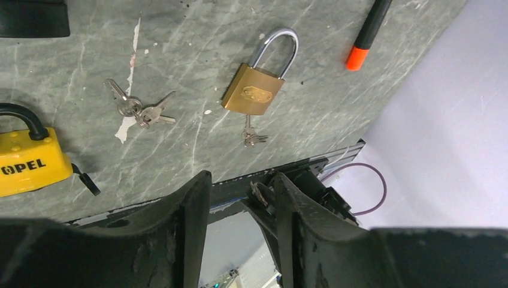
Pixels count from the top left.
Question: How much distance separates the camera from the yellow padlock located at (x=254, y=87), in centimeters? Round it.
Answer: It's 27cm away.

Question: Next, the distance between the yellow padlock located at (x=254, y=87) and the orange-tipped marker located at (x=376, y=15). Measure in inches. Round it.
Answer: They're about 8in apart.

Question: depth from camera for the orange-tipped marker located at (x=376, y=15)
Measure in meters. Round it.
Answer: 0.32m.

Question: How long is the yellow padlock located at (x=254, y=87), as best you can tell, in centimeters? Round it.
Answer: 10cm, roughly.

